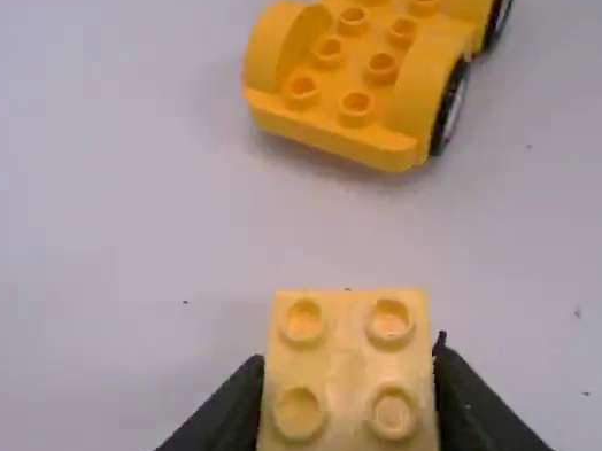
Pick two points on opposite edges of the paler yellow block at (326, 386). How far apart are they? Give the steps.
Actual size ≈ 3.1 cm
Opposite edges: (264, 386), (432, 386)
Size in the image = 432 - 264 = 168 px
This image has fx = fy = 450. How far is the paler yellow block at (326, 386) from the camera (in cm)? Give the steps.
Distance = focal length * actual size / size in the image = 450 * 3.1 / 168 = 8.3 cm
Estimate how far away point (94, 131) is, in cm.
14.9
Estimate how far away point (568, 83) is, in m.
0.146
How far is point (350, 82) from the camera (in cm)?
12.3
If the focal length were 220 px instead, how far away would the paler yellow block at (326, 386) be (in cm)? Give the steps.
Distance = focal length * actual size / size in the image = 220 * 3.1 / 168 = 4.1 cm
